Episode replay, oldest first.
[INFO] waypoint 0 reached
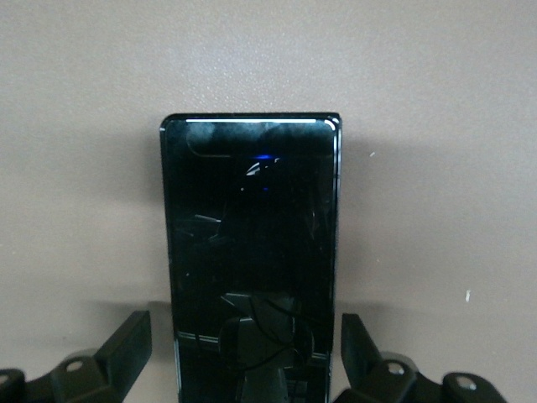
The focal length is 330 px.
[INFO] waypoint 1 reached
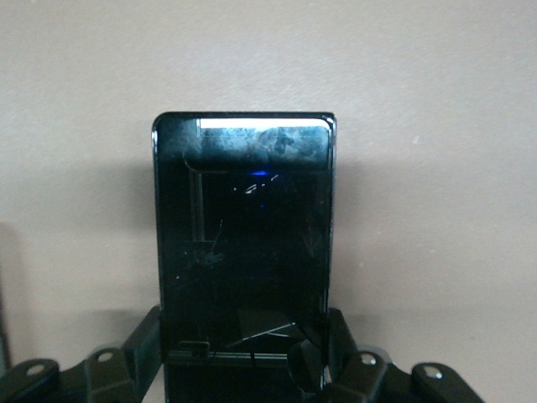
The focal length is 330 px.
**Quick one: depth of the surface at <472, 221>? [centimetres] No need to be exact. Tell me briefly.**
Roughly 14 centimeters.

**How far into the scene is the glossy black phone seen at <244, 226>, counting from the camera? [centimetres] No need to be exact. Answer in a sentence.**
I'd say 13 centimeters.

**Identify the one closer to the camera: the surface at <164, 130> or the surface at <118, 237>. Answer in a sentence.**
That's the surface at <164, 130>.

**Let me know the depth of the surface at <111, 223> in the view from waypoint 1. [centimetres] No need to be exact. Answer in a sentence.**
It's 14 centimeters away.

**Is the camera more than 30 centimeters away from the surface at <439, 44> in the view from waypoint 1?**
No.

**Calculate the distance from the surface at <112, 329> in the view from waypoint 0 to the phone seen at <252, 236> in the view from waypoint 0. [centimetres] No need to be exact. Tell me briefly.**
Looks like 9 centimeters.

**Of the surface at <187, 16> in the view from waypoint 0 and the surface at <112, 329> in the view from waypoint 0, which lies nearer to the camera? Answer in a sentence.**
It's the surface at <187, 16> in the view from waypoint 0.

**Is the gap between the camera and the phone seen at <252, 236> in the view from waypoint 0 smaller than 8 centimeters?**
No.

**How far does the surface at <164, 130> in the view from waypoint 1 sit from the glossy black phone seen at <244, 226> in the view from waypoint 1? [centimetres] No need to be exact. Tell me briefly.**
Approximately 5 centimeters.

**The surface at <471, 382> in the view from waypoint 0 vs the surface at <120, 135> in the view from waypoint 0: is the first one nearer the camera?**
Yes.

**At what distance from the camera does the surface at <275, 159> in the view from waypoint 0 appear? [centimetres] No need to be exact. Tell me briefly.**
Estimated at 13 centimeters.

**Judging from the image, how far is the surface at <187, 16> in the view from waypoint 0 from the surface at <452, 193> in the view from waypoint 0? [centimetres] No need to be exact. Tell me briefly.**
Estimated: 13 centimeters.

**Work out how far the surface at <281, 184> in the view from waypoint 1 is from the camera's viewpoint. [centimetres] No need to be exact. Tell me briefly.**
13 centimeters.

